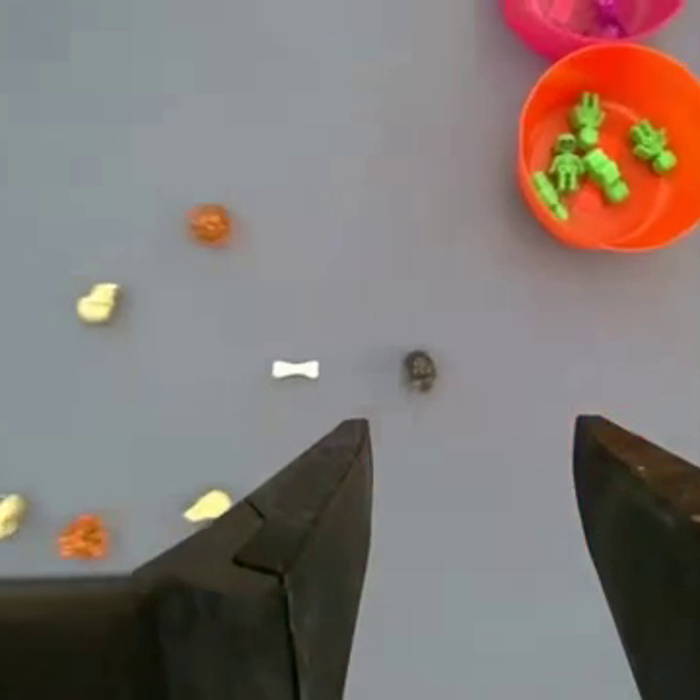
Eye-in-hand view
Q: In this wrist-cam shot, is the white bone at (284,368) on the left or the right side of the fingers?
A: left
Q: What's the remaining forward stroke to the white bone at (284,368), in cm? Digits only.
A: 23.5
